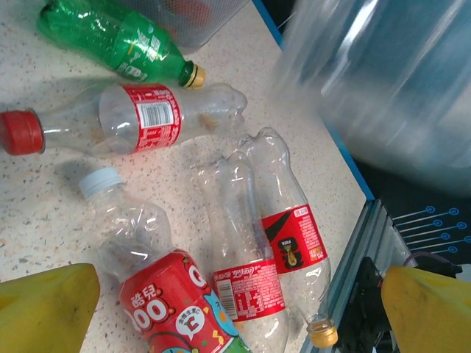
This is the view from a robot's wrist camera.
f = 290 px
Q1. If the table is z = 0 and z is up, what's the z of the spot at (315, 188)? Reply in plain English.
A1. Measured up from the table, the spot at (315, 188) is at 0.000 m.

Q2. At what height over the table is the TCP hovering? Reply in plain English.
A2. The fingertips are 0.172 m off the table.

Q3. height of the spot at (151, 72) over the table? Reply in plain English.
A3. Measured up from the table, the spot at (151, 72) is at 0.035 m.

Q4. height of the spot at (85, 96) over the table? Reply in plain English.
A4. Measured up from the table, the spot at (85, 96) is at 0.043 m.

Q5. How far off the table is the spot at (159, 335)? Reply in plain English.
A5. The spot at (159, 335) is 0.047 m above the table.

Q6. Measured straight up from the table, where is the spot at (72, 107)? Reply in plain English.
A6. Measured up from the table, the spot at (72, 107) is at 0.039 m.

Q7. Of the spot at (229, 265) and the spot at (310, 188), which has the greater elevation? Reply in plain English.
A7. The one that's higher is the spot at (229, 265).

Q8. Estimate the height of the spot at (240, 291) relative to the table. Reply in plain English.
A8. Relative to the table, the height of the spot at (240, 291) is 0.047 m.

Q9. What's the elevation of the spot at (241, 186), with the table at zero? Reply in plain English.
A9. The spot at (241, 186) is 0.050 m above the table.

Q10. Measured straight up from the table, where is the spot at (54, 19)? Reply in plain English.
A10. Measured up from the table, the spot at (54, 19) is at 0.035 m.

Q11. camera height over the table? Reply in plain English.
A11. The camera is 0.244 m above the table.

